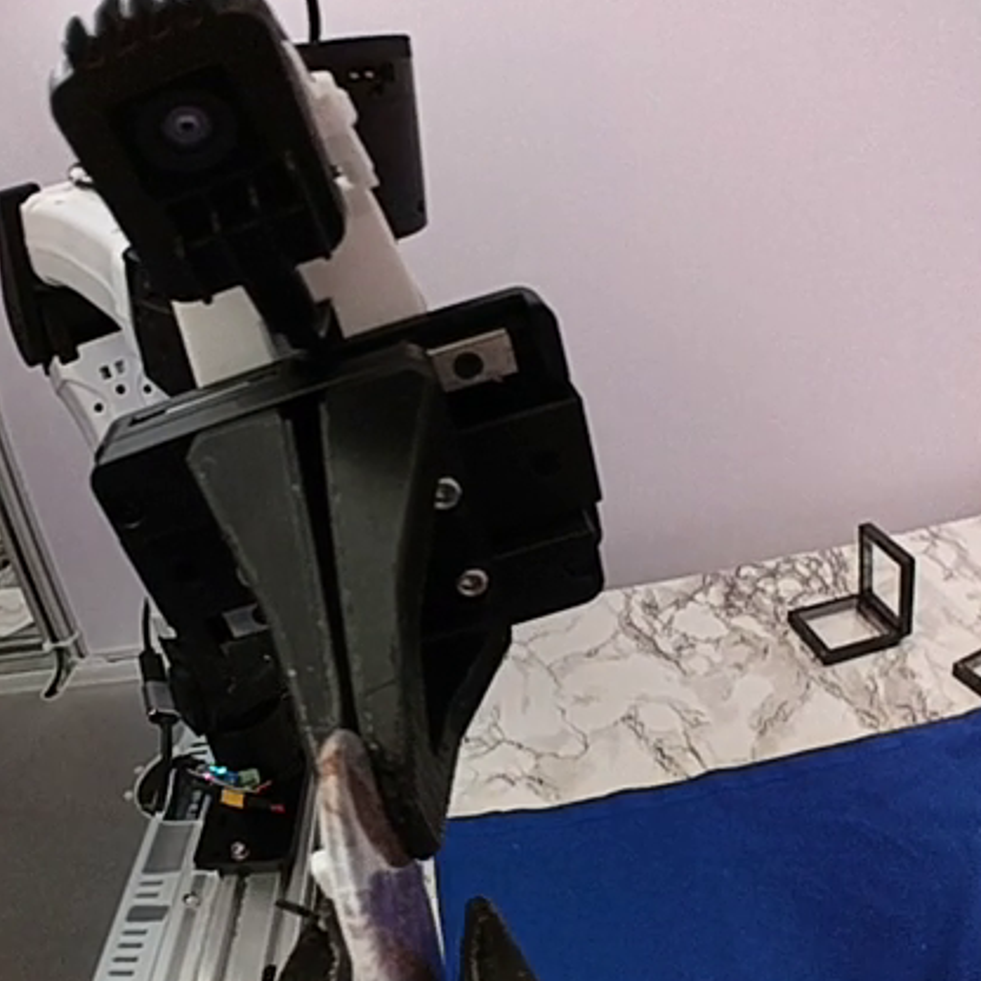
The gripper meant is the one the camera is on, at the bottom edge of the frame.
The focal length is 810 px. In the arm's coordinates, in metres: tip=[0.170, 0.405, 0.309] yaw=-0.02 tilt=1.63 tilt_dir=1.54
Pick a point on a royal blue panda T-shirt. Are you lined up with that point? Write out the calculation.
Royal blue panda T-shirt: pixel (911, 904)
Where the gripper would land if lowered straight down: (402, 933)
Offset right in the image ≈ 0.224 m
Offset up in the image ≈ 0.164 m
Image right, in the arm's axes = (cos(yaw), sin(yaw)) = (cos(-0.02), sin(-0.02)) = (1.000, -0.020)
Image up, in the arm's axes = (-sin(yaw), cos(yaw)) = (0.020, 1.000)
Move = offset right × image right + offset up × image up = 0.224 × (1.000, -0.020) + 0.164 × (0.020, 1.000) = (0.227, 0.160) m
Goal = tip + move = (0.170, 0.405) + (0.227, 0.160) = (0.397, 0.565) m
Length of the move = √(0.227² + 0.160²) = 0.278 m
Lined up (within 0.02 m)? 0.278 ≥ 0.02, so no
